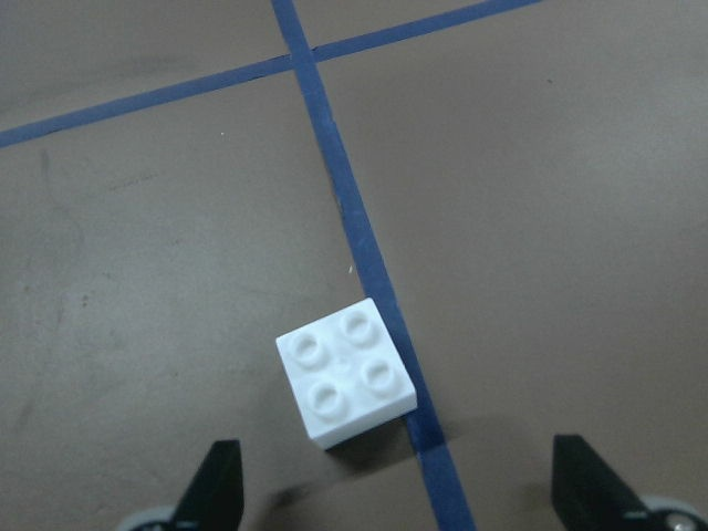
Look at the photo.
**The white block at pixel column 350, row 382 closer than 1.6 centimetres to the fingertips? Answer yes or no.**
No.

